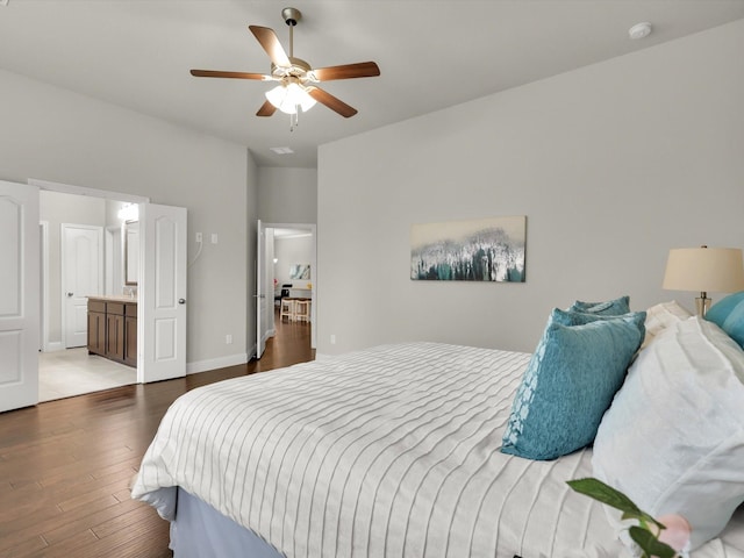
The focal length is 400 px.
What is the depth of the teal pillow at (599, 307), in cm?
189.1
